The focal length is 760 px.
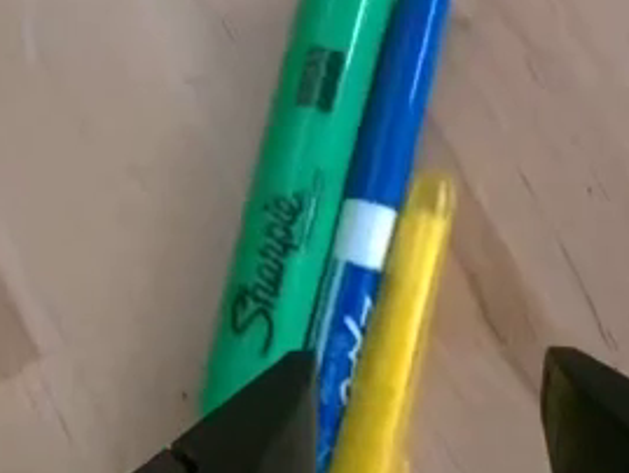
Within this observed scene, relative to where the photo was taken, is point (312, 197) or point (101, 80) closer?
point (312, 197)

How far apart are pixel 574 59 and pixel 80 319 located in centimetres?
11.4

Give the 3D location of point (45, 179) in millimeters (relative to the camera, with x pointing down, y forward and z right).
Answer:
(-12, 163, -56)

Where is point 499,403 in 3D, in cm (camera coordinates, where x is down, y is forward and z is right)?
(3.3, 14.7, 3.7)

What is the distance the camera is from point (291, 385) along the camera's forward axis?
0.092 metres

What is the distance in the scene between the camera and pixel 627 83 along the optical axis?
150 millimetres

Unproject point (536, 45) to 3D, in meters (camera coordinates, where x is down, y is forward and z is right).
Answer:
(-0.039, 0.153, 0.046)

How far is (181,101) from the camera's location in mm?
161

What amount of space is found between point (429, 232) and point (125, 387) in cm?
6.9

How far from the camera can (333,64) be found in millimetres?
140

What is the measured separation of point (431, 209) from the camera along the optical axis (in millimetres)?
148

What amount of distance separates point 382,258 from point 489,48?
1.96 inches

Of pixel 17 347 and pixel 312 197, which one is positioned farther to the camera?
pixel 17 347

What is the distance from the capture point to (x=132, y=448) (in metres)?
0.155

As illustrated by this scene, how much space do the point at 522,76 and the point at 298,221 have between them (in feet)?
0.184

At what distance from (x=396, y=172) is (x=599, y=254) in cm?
4.4

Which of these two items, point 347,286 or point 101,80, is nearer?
point 347,286

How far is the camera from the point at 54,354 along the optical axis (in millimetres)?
159

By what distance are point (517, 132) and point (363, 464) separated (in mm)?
72

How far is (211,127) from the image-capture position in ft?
0.523

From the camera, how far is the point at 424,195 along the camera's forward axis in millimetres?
148
